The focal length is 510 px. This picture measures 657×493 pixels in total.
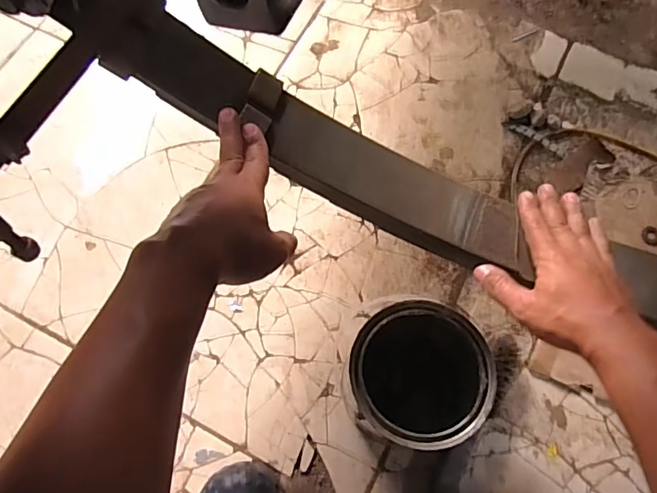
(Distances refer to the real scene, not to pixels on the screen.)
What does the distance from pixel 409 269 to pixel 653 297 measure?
0.32 m

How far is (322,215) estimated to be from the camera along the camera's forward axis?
2.471 feet

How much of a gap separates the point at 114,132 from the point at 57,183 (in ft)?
0.37

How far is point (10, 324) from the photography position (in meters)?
0.69

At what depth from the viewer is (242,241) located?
1.017 feet

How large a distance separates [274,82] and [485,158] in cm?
44.6

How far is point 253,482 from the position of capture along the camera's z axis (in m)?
0.58

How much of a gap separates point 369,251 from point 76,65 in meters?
0.47

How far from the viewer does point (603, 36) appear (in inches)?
33.48

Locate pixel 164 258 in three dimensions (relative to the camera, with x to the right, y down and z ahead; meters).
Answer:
(-0.091, 0.007, 0.278)

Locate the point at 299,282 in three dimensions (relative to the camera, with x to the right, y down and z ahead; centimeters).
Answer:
(-4.2, 5.1, 71.9)

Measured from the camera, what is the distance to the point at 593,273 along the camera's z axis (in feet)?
1.34

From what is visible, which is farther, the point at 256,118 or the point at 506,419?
the point at 506,419

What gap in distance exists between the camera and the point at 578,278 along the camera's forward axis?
40.3cm

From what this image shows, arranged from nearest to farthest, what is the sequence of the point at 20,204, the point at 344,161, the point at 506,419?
1. the point at 344,161
2. the point at 506,419
3. the point at 20,204

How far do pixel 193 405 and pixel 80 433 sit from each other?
472mm

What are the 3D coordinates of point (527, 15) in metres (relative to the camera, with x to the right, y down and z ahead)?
(0.338, -0.393, 0.875)

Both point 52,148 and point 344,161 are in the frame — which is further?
point 52,148

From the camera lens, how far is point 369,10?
0.87 meters

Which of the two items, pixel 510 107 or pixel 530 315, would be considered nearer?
pixel 530 315

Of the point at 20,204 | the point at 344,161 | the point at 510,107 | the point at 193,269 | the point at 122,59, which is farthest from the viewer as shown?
the point at 510,107

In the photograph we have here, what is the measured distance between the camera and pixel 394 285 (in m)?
0.72

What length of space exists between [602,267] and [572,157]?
1.344 feet
